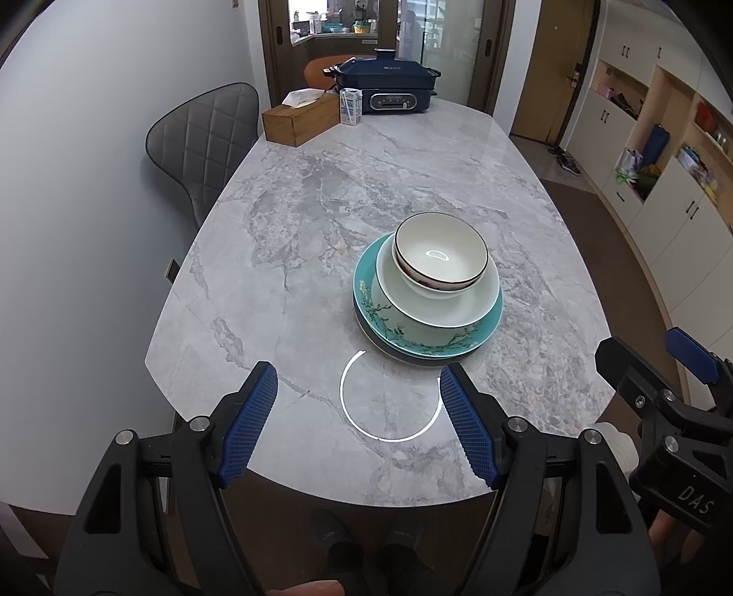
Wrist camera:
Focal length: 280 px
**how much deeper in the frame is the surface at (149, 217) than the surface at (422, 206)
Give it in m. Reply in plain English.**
Around 0.230 m deeper.

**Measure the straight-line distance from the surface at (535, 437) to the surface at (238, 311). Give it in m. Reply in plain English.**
Somewhere around 0.424 m.

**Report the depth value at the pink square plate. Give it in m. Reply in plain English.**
I can't spot any pink square plate.

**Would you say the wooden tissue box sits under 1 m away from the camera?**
yep

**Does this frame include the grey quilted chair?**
yep

